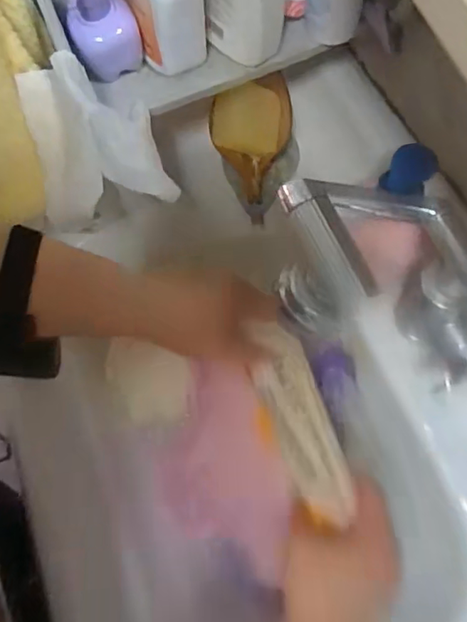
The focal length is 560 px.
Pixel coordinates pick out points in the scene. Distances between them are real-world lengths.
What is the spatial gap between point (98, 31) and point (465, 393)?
0.459m

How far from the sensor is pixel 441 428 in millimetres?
575

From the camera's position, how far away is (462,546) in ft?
1.823

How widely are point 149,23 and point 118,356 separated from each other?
391mm

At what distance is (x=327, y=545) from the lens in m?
0.432

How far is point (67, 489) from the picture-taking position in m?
0.647

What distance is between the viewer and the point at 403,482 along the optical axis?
589 mm

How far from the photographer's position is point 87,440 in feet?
2.194

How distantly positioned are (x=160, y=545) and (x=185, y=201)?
36.1 cm

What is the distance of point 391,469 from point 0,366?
0.377 metres

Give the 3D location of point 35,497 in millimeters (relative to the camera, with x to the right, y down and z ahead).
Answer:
(-217, 187, 641)

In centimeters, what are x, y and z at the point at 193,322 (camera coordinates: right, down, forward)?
(-3.1, 0.2, 41.1)

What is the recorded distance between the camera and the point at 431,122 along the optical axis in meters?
0.565

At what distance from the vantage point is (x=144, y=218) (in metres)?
0.655

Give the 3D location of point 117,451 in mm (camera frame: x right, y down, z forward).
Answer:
(-135, 145, 667)

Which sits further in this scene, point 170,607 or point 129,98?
point 170,607

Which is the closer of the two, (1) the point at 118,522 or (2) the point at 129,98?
(2) the point at 129,98

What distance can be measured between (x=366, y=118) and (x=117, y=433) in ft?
1.469

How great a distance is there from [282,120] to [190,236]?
0.177 meters

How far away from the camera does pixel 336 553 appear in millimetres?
429
